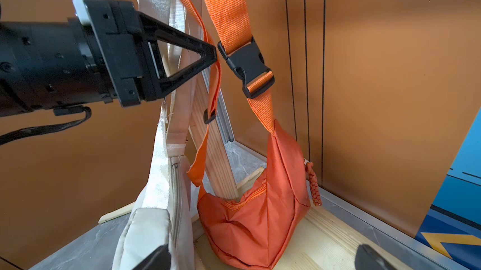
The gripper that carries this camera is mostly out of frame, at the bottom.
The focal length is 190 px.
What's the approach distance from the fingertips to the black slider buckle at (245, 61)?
~16.0 centimeters

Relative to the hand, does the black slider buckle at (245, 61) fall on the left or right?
Left

